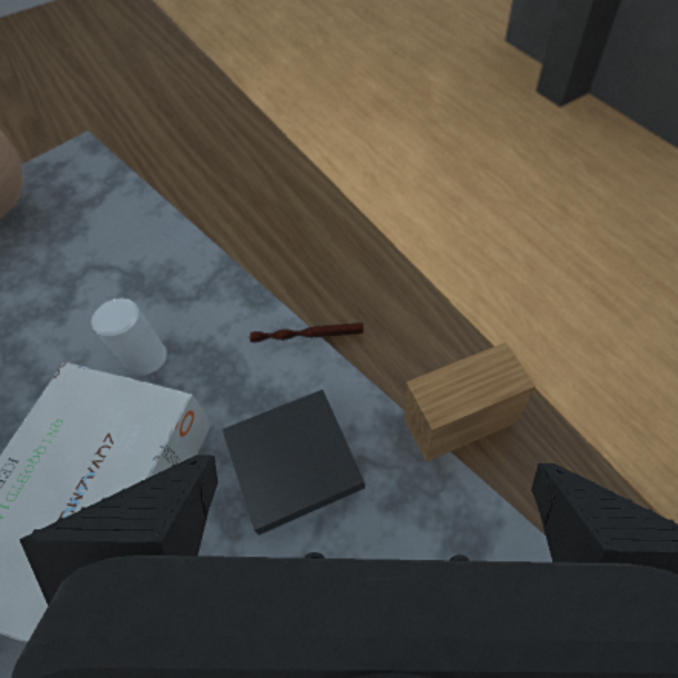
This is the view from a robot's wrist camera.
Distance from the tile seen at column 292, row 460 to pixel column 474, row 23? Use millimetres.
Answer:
Roughly 2200 mm
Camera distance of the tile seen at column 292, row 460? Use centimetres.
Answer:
Roughly 24.0 cm
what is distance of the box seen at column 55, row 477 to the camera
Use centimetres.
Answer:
Roughly 22.0 cm
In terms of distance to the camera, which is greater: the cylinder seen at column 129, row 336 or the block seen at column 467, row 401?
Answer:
The cylinder
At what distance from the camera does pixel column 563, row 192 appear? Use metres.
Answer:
Roughly 1.447 m
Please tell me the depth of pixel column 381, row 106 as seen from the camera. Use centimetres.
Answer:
Roughly 172.7 cm
